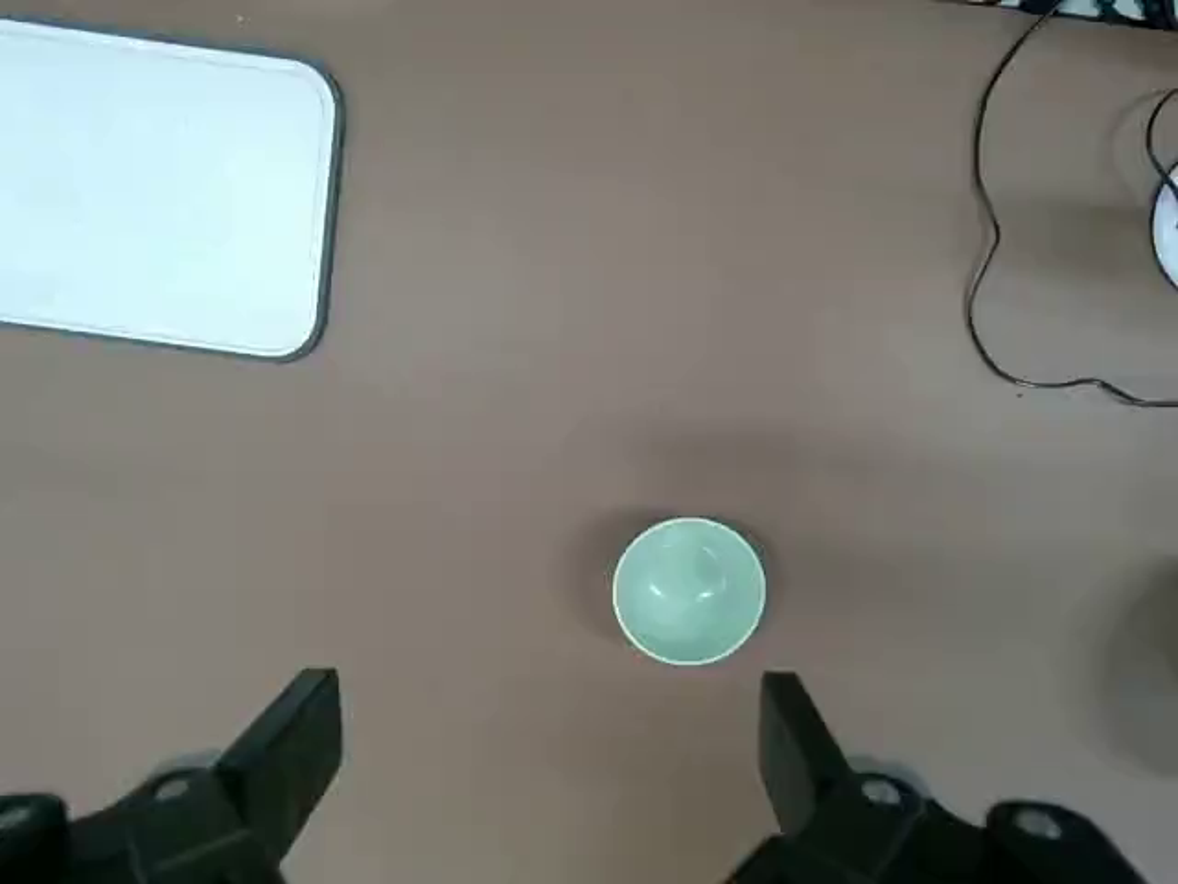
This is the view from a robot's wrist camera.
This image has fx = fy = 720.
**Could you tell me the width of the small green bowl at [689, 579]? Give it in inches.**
4.8 inches

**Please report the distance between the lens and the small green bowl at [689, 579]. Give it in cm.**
59.9 centimeters

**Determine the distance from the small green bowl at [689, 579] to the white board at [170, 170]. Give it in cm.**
54.6 centimeters

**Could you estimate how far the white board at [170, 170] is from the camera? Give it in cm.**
58.2 centimeters

